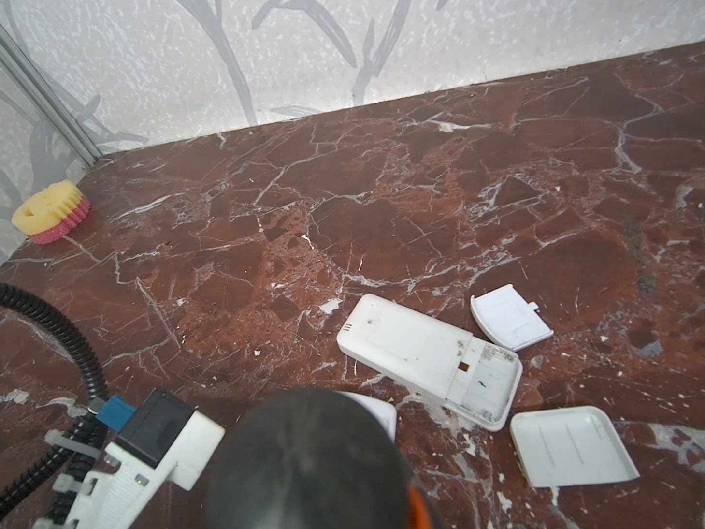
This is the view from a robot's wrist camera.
> how far apart the spot at x=326, y=110 and the spot at x=231, y=489
Give it in cm. No need to be exact. Leave out the unit.
61
> The spot at x=664, y=488 or the spot at x=108, y=359, farther from camera?
spot at x=108, y=359
> which is deeper the spot at x=227, y=110 or the spot at x=615, y=256
spot at x=227, y=110
> When you look at this picture and think about how far things are from the camera, which would you say is nearer, the spot at x=231, y=489 or the spot at x=94, y=23?
spot at x=231, y=489
> How much distance separates the camera from the spot at x=326, y=110, in cm? No need to be exact. Leave out the unit.
60
